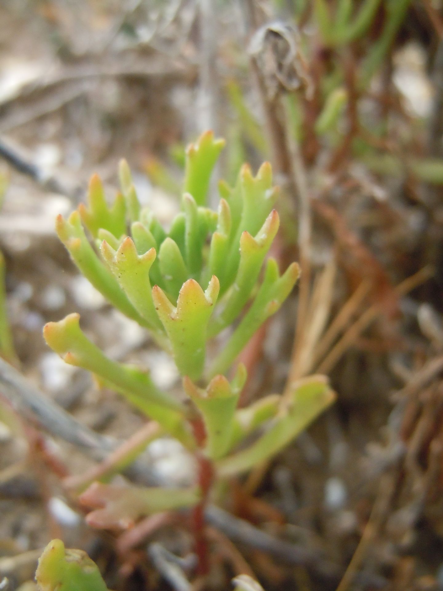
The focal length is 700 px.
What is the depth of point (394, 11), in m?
0.132
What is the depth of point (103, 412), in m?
0.149
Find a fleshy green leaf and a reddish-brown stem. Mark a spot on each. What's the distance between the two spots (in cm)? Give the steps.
Fleshy green leaf: pixel (115, 374), depth: about 9.4 cm
Reddish-brown stem: pixel (201, 504), depth: about 11.3 cm
Offset in the image plane: about 2.5 cm
Depth offset = 11.3 - 9.4 = 1.9 cm
Straight-line distance = sqrt(offset in the image plane^2 + depth offset^2) = sqrt(2.5^2 + 1.9^2) = 3.1 cm
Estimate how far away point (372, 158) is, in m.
0.153
